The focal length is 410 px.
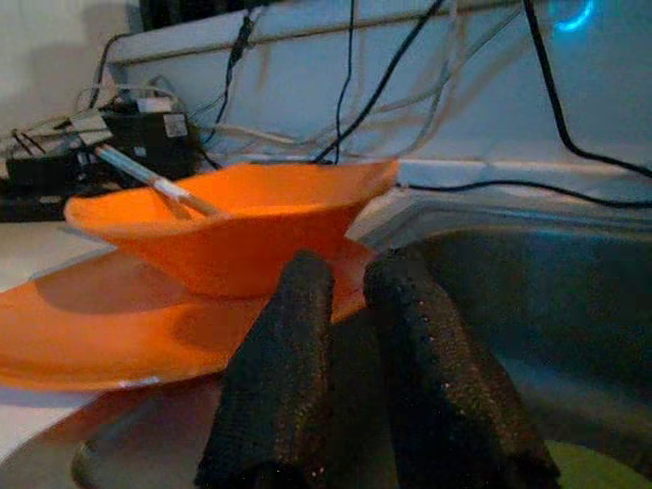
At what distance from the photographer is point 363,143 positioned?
539 mm

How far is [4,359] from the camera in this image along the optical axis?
0.601ft

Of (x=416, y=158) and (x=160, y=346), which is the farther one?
(x=416, y=158)

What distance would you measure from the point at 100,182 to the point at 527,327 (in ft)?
1.821

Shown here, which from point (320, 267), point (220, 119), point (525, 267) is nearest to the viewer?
point (320, 267)

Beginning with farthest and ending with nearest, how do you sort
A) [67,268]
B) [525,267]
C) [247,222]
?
[525,267], [67,268], [247,222]

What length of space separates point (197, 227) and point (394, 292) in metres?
0.115

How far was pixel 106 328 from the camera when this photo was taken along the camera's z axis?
21.3cm

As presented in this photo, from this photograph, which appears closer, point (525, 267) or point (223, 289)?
point (223, 289)

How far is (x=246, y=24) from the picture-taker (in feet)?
1.799

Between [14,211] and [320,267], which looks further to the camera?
[14,211]

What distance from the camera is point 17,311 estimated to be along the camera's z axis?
0.231 m

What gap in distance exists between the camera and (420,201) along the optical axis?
45.7cm

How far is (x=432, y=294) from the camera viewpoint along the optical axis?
76 millimetres

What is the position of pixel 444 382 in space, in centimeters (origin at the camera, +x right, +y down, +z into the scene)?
(1.8, 2.1, 6.1)

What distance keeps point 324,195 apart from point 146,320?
6.05 inches

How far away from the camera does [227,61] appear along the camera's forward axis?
61.5 centimetres

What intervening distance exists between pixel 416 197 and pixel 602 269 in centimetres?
19.6

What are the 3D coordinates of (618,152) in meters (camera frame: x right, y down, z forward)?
(0.291, -0.086, 0.398)

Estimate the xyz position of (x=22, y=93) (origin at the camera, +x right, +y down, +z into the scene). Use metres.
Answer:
(-0.497, -0.241, 0.668)

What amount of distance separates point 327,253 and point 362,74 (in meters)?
0.342

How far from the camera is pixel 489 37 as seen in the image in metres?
0.416

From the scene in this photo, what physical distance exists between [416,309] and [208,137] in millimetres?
672
